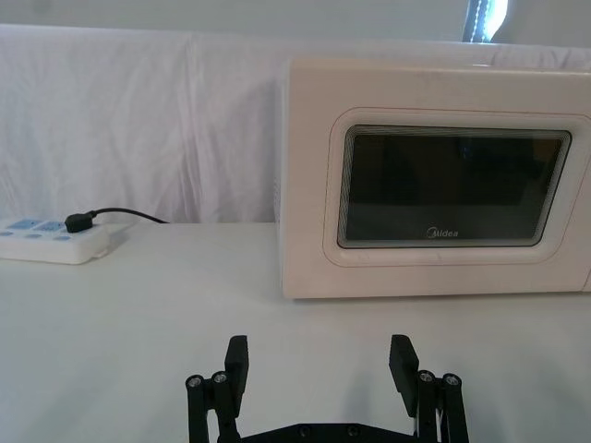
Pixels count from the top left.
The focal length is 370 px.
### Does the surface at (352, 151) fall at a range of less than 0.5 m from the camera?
yes

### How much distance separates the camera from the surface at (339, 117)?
~0.322 m

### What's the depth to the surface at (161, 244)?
~0.540 m

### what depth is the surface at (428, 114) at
~0.329 m

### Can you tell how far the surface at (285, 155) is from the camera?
~0.333 m

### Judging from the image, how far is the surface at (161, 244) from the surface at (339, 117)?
~0.347 m

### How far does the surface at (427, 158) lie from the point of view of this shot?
~0.351 m

